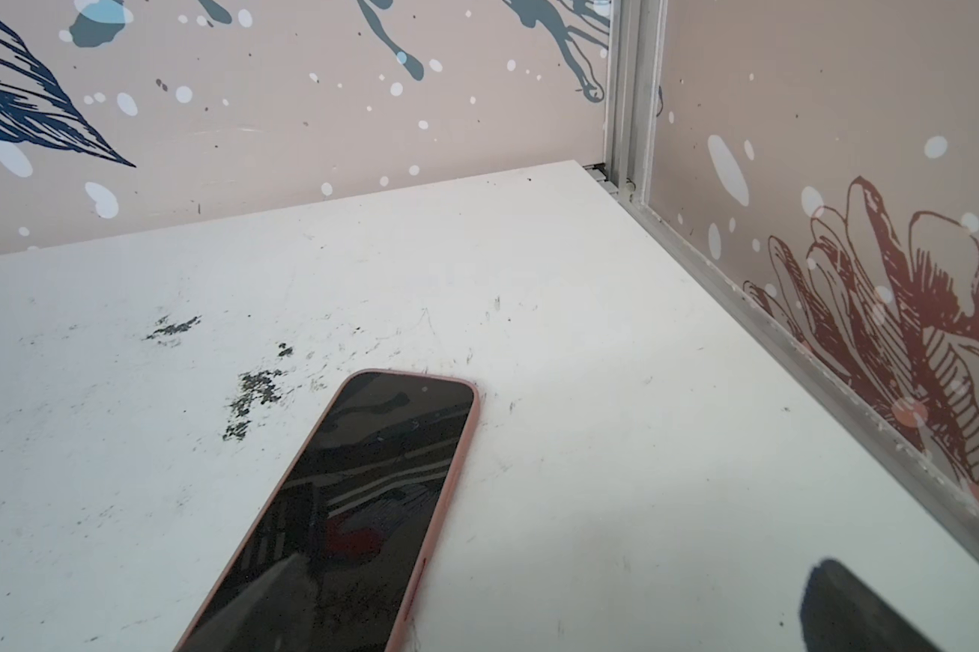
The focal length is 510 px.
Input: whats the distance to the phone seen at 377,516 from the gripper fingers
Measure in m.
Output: 0.142 metres
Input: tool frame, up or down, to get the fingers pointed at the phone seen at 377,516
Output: down
